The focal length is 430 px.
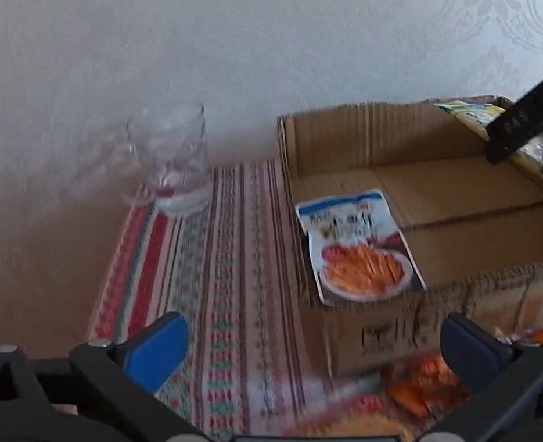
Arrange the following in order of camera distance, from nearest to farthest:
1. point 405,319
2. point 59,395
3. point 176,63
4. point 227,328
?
point 59,395 < point 405,319 < point 227,328 < point 176,63

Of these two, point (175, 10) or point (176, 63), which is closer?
point (175, 10)

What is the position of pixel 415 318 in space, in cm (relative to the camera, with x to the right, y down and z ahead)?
(7.9, 5.5, 22.8)

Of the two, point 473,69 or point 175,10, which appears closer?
point 175,10

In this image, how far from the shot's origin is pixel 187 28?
40.8cm

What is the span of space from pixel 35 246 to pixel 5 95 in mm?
213

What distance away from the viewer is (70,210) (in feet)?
1.69

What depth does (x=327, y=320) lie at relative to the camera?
0.22 metres

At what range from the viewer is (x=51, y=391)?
0.09 m

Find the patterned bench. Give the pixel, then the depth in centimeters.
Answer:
(215,290), 34.3 centimeters

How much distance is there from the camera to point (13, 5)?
36.7cm

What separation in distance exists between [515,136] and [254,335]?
0.22m

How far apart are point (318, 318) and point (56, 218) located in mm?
431

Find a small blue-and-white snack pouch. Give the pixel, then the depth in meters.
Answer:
(356, 246), 0.328 meters

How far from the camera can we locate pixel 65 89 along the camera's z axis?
1.411 feet

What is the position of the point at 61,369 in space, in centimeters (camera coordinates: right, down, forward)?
(-5.2, 3.6, 9.2)

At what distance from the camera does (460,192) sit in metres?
0.39

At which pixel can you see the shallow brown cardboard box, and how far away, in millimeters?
(493, 296), 224 millimeters

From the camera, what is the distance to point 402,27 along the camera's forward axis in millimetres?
418

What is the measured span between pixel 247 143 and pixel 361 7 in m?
0.20
